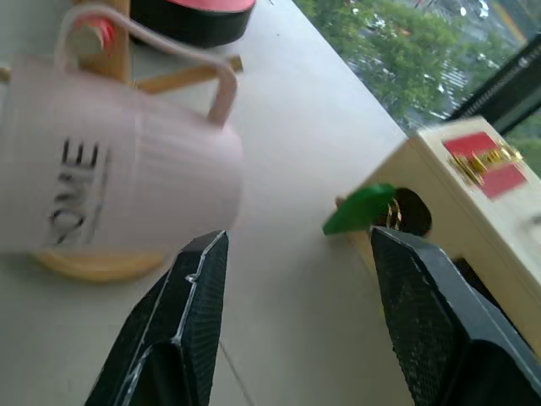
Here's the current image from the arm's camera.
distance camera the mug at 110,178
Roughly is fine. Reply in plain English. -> About 140 millimetres.
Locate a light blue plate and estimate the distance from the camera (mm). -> This image doesn't seem to have a light blue plate in it.
